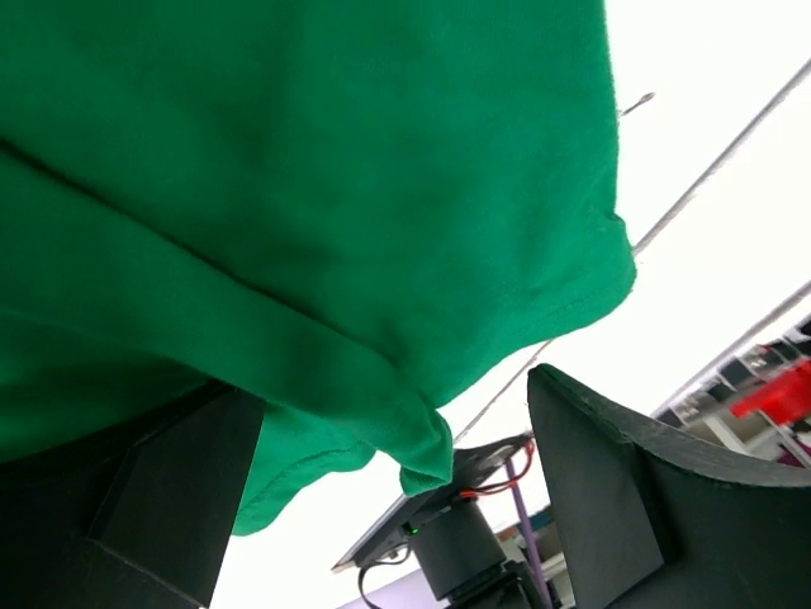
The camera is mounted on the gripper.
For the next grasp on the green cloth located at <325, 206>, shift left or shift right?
Left for the green cloth located at <325, 206>.
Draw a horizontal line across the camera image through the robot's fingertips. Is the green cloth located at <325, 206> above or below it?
The green cloth located at <325, 206> appears above the robot's fingertips in the camera image.
